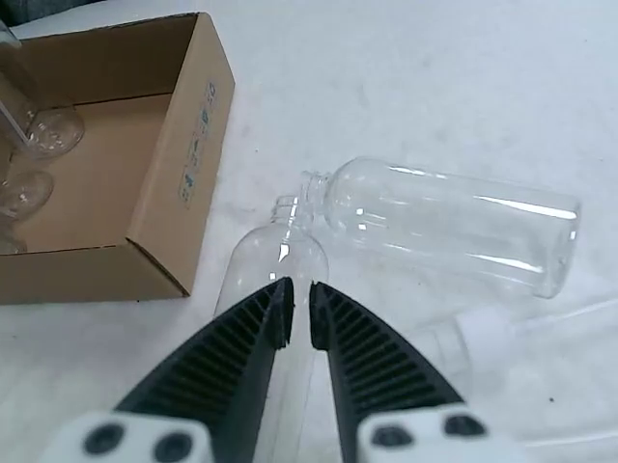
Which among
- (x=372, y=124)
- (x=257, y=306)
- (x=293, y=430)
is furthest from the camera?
(x=372, y=124)

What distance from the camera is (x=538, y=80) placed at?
0.28m

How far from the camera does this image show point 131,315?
0.721ft

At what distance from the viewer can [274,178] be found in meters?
0.26

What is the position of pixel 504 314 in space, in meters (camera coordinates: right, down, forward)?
(0.080, 0.036, 0.186)

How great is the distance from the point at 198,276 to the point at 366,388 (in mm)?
155

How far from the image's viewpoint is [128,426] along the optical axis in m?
0.07

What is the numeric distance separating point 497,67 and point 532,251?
0.478 feet

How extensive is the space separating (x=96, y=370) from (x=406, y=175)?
0.616ft

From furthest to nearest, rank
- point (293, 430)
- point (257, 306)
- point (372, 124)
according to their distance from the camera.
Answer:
point (372, 124), point (293, 430), point (257, 306)

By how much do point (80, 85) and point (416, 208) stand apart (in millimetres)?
250

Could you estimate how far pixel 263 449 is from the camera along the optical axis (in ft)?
0.57

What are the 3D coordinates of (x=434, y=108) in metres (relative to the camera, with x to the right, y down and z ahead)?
(0.074, -0.078, 0.277)

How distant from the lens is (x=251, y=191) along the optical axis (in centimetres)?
25.7

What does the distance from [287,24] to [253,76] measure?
0.07 m

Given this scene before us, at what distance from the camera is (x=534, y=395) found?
16.9 cm

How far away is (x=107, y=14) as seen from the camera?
0.42 metres

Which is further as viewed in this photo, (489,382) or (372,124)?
(372,124)

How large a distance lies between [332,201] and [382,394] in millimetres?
155

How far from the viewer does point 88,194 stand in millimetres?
275

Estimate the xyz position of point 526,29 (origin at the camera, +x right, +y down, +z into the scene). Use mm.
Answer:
(147, -142, 306)

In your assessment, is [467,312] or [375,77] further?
[375,77]
